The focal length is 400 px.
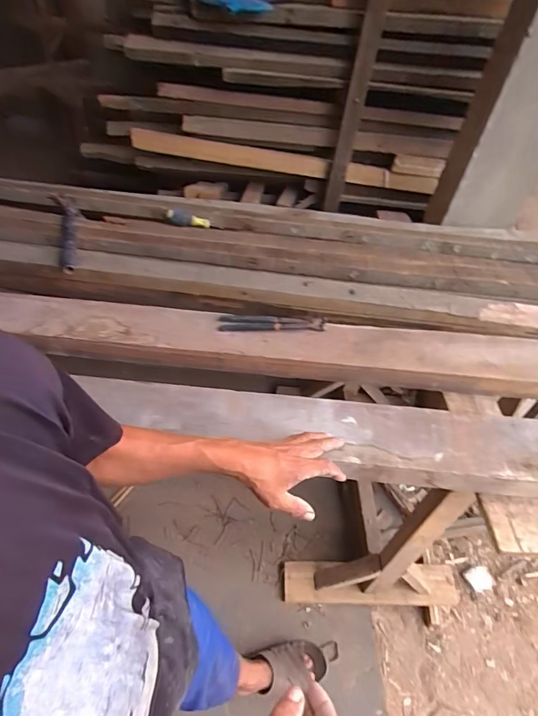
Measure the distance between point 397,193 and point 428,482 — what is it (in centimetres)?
119.3

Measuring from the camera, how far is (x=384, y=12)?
3.589 feet

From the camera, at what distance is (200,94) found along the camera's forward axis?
4.434ft

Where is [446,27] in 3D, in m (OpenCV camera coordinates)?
(0.511, -0.953, 1.132)

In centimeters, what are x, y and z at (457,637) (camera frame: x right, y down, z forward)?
(60.5, 89.6, 128.4)

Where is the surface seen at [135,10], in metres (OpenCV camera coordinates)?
(-0.462, -1.208, 1.389)

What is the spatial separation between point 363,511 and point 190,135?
4.807 ft

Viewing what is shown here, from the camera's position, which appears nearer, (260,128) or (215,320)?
(215,320)

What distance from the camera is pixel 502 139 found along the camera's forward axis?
3.383ft

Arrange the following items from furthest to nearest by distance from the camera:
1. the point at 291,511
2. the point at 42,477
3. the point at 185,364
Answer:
the point at 185,364 → the point at 291,511 → the point at 42,477

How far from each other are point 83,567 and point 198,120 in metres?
1.477

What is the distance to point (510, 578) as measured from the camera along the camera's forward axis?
4.577 ft

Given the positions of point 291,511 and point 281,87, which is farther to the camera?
point 281,87

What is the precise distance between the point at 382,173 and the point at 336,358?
993 millimetres

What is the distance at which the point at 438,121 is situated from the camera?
1316mm

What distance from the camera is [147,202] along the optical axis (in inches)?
42.49

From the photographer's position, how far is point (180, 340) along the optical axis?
808 millimetres

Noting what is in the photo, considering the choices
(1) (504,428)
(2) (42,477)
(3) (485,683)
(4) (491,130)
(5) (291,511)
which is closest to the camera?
(2) (42,477)

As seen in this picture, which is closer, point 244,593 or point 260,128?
point 244,593

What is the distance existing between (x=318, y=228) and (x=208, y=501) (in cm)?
102.0

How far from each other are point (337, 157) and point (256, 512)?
1304mm

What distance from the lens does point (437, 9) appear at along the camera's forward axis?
111.5 cm

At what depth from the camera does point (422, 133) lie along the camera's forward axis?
1345mm
